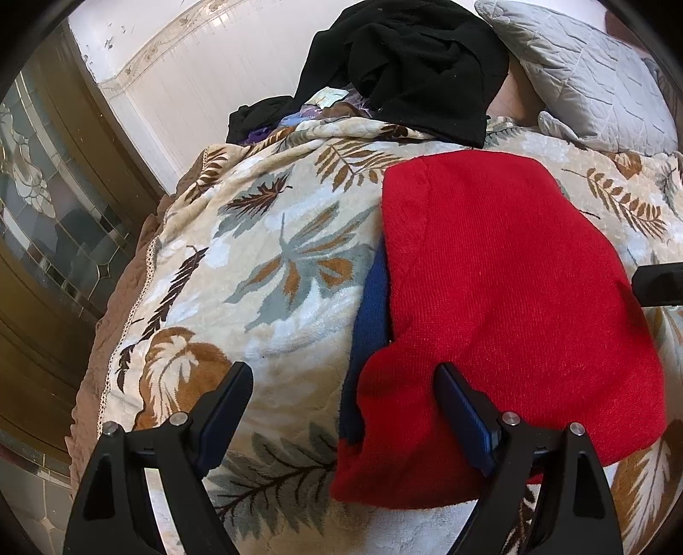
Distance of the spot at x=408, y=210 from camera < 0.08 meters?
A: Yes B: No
B
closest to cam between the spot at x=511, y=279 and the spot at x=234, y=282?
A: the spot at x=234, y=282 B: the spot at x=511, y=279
B
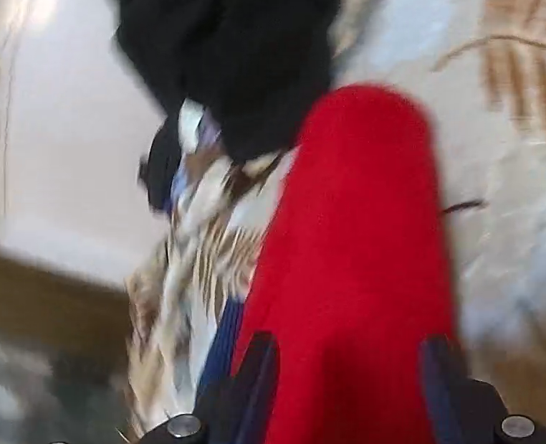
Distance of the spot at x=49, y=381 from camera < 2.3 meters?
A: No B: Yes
B
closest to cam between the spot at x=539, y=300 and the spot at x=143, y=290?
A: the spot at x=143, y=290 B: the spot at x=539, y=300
B
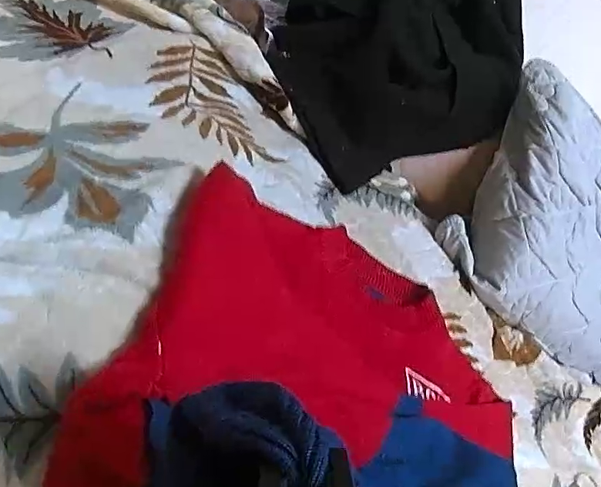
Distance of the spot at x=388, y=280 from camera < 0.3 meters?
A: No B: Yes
A
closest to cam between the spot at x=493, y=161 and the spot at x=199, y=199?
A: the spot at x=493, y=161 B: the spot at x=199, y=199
B
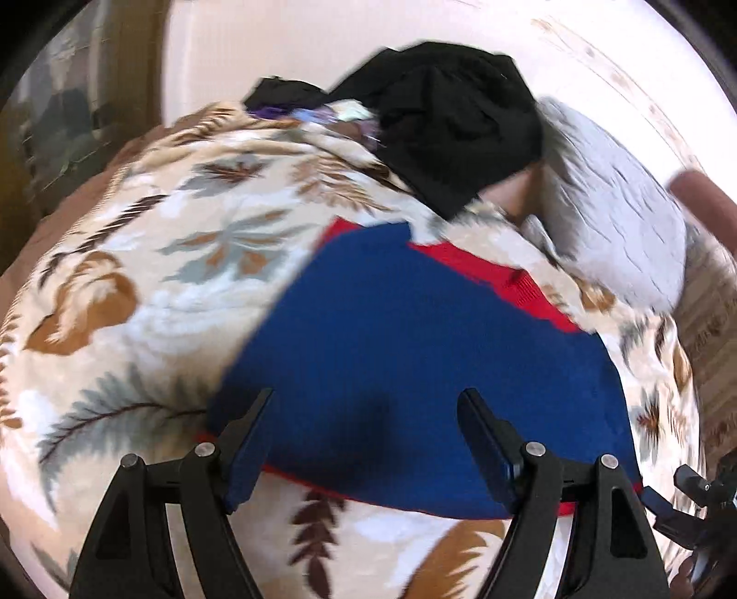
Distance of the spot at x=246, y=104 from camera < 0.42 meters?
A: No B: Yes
A
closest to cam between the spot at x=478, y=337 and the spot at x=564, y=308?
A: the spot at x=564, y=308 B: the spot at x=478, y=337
B
